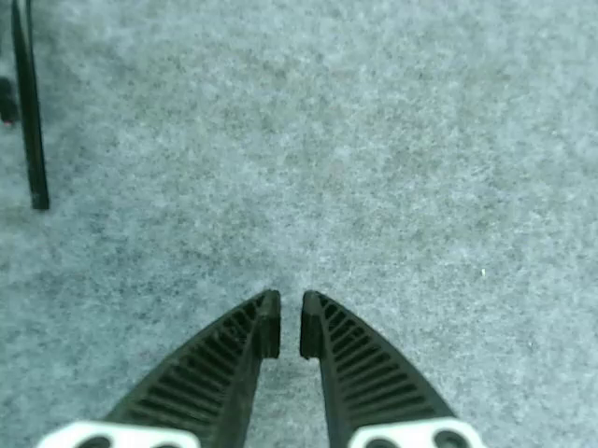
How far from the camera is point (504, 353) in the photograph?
0.135 metres

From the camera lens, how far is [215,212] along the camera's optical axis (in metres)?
0.137

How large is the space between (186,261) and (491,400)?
10.6cm

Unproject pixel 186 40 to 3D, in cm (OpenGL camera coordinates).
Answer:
(-4.1, 6.2, -14.2)

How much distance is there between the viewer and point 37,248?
0.437 feet

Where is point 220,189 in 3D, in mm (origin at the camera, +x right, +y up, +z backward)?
(-29, 12, -138)

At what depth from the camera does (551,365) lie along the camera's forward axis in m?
0.135

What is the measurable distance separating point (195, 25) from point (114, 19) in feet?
0.090

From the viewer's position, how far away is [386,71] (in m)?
0.144

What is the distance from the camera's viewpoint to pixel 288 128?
141 millimetres

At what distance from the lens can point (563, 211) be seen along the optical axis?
0.464ft

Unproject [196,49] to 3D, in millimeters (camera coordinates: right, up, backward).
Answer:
(-38, 59, -142)

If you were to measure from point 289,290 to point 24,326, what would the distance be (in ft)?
0.269

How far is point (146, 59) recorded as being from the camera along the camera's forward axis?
5.57 inches

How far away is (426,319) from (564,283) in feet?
0.156

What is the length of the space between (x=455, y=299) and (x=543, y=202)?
44mm

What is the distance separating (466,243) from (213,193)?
0.085 m

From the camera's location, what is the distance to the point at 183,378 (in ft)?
0.288
